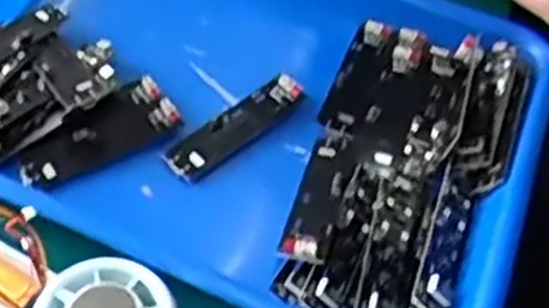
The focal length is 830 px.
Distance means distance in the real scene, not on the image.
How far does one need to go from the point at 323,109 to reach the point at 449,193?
0.279 ft

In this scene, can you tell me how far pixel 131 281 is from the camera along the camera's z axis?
1.111 ft

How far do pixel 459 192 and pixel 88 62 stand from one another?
21.5cm

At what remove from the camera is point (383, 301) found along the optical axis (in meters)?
0.395

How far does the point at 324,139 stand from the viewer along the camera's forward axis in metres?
0.472

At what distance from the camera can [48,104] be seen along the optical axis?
1.464 ft

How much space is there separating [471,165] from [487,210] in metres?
0.029

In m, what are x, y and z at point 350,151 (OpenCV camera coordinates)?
(0.041, -0.002, 0.466)

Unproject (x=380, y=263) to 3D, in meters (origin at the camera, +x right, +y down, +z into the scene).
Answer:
(0.050, 0.052, 0.412)

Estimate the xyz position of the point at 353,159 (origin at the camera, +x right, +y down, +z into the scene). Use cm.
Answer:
(4.2, 0.3, 46.3)

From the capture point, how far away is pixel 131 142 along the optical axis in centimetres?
45.6

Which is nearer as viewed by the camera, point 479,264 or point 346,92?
point 479,264

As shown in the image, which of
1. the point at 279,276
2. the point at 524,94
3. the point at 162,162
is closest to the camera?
the point at 279,276

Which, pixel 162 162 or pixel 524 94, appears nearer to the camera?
pixel 162 162

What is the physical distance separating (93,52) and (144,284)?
182mm

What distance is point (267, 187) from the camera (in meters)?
0.446

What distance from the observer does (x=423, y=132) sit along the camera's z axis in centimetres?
47.4

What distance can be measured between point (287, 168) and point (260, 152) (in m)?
0.017

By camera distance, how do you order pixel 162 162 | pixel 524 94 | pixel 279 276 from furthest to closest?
pixel 524 94 → pixel 162 162 → pixel 279 276

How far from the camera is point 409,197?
44.8 cm

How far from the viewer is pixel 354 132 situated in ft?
1.552

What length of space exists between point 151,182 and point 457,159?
165mm

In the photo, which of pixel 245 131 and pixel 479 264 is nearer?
pixel 479 264
